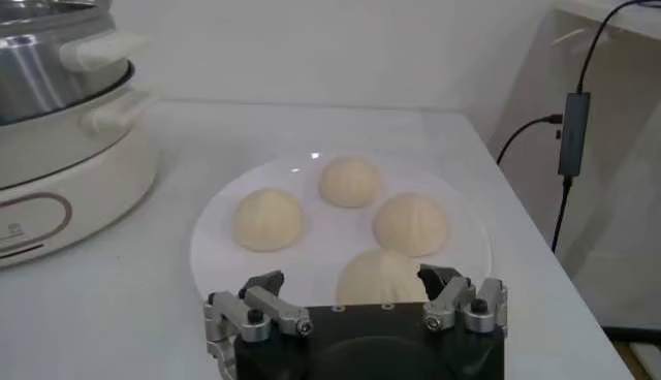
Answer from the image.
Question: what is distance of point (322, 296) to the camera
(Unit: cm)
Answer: approx. 32.0 centimetres

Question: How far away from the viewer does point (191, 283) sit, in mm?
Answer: approx. 340 millimetres

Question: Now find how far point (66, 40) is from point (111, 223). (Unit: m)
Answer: approx. 0.202 metres

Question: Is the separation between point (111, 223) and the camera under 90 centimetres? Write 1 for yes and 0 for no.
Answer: 1

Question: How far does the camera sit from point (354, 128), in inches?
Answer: approx. 25.3 inches

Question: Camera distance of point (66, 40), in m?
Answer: approx. 0.310 metres

